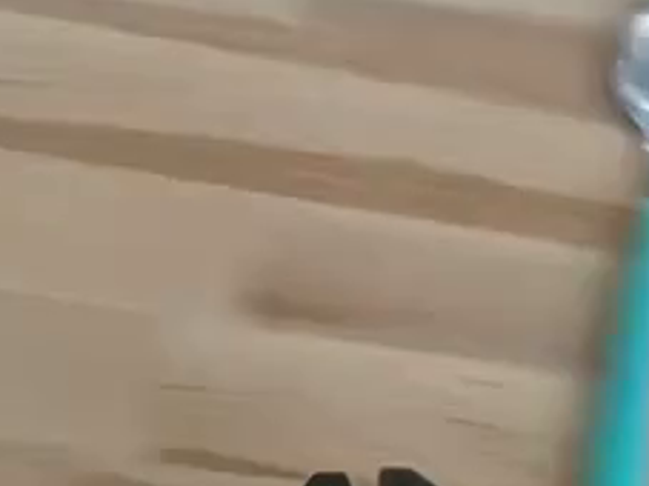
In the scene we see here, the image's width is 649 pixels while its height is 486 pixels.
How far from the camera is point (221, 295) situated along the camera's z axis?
298mm

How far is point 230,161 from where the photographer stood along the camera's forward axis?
0.305 m

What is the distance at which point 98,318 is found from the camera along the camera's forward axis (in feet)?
0.949

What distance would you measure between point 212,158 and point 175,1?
0.053 metres

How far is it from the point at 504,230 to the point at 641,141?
59 mm

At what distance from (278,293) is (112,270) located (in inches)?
2.11

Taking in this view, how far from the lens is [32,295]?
0.286 m

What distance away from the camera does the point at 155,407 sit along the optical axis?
0.289 metres

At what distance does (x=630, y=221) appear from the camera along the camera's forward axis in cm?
32.8

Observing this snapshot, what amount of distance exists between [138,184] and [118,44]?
46 millimetres

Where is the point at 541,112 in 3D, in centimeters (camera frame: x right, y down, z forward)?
(7.3, -4.3, 32.8)

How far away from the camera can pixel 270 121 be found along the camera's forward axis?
12.17 inches

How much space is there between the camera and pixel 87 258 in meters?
0.291

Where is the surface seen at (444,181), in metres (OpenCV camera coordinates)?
(0.040, -0.020, 0.318)

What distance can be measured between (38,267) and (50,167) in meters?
0.032

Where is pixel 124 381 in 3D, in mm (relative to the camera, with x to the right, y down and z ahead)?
(-64, 44, 288)

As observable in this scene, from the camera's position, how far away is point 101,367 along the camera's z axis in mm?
287

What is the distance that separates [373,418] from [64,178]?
0.412 feet
